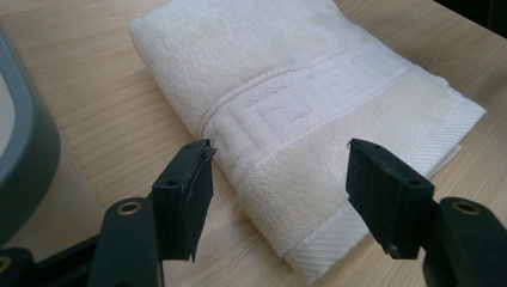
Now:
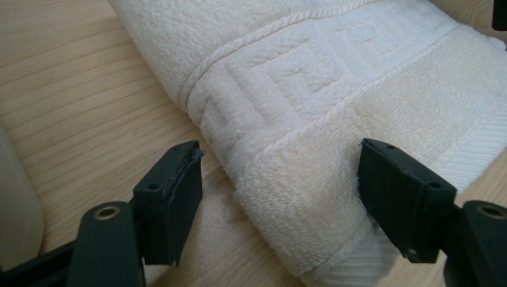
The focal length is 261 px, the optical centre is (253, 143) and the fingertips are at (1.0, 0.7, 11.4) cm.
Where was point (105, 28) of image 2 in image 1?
[138, 79]
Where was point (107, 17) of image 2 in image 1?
[139, 70]
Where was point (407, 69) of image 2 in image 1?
[362, 106]
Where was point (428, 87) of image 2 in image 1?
[378, 118]
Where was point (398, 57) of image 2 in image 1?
[357, 97]
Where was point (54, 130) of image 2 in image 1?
[106, 159]
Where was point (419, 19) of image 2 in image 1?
[377, 65]
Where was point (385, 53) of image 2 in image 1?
[347, 93]
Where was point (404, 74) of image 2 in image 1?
[359, 110]
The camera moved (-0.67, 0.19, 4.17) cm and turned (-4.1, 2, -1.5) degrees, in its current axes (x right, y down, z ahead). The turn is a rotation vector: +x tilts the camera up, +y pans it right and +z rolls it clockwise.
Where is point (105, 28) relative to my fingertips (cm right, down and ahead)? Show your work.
Match in image 1: (138, 79)
Lens distortion: small
Without the rotation = (138, 79) rotated by (4.1, -2, 1.5) degrees = (126, 54)
Parallax in y = 54 − 28 = 26 px
Pixels from centre = 54 − 143 = -89 px
Depth = (focal length × move down − pixels from centre × move ahead) / parallax = (261 × 0.19 − (-89) × 4.17) / 26 = (49.59 − (-371.13)) / 26 = 420.72 / 26 = 16.2 cm
Right of the camera ≈ -9.3 cm
Down from the camera ≈ -7.3 cm
Offset = (right, down, depth) − fingertips = (-9.3, -7.3, 16.2) − (1.0, 0.7, 11.4) = (-10.3, -8.0, 4.8) cm
Between the fingers? no
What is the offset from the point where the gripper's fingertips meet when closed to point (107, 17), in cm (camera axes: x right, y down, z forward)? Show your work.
Match in image 1: (139, 70)
Lens distortion: small
Without the rotation = (139, 70) rotated by (4.1, -2, 1.5) degrees = (127, 45)
Parallax in y = 45 − 17 = 28 px
Pixels from centre = 45 − 143 = -98 px
Depth = (focal length × move down − pixels from centre × move ahead) / parallax = (261 × 0.19 − (-98) × 4.17) / 28 = (49.59 − (-408.66)) / 28 = 458.25 / 28 = 16.4 cm
Right of the camera ≈ -9.3 cm
Down from the camera ≈ -8.1 cm
Offset = (right, down, depth) − fingertips = (-9.3, -8.1, 16.4) − (1.0, 0.7, 11.4) = (-10.3, -8.8, 5.0) cm
Between the fingers? no
